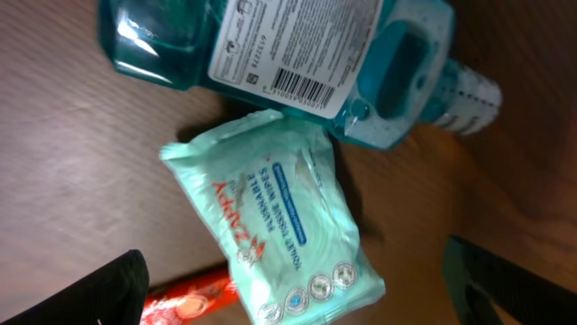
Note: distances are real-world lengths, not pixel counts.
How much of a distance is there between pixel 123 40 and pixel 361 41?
0.086 metres

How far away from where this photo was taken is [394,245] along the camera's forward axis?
8.26 inches

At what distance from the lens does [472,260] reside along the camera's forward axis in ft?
0.257

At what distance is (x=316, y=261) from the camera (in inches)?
6.36

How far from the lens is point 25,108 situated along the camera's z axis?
129 mm

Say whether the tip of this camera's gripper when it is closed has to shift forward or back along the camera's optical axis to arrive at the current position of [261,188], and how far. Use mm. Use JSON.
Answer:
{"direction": "forward", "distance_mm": 47}

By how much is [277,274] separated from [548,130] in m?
0.211

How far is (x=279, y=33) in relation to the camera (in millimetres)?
107

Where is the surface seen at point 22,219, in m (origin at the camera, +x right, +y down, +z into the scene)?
(-0.133, 0.030, 0.146)

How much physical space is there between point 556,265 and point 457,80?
251 mm

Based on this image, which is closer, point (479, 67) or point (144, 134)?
point (144, 134)

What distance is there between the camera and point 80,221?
6.02 inches

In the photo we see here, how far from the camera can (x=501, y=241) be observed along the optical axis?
0.235 meters

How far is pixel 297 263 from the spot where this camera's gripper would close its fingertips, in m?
0.066

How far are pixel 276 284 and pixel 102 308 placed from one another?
9.4cm

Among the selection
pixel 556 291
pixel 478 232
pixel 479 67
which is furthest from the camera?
pixel 478 232

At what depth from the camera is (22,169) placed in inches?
5.41

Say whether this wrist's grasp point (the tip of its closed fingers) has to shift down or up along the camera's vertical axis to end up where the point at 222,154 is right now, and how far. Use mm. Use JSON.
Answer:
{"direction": "up", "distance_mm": 38}

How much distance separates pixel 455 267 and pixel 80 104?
0.533 ft

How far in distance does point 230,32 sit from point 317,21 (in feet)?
0.106

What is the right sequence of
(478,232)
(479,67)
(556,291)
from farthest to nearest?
(478,232)
(479,67)
(556,291)

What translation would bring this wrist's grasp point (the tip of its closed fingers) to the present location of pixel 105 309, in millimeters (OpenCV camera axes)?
(-46, 3, -20)

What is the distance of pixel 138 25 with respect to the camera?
0.094 meters

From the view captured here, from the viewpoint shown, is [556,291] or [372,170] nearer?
[556,291]

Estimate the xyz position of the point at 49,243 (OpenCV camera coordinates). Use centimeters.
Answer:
(-12.5, 4.3, 15.3)

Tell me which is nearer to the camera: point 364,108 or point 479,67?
point 364,108

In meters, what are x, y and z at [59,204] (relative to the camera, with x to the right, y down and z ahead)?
(-0.115, 0.022, 0.147)
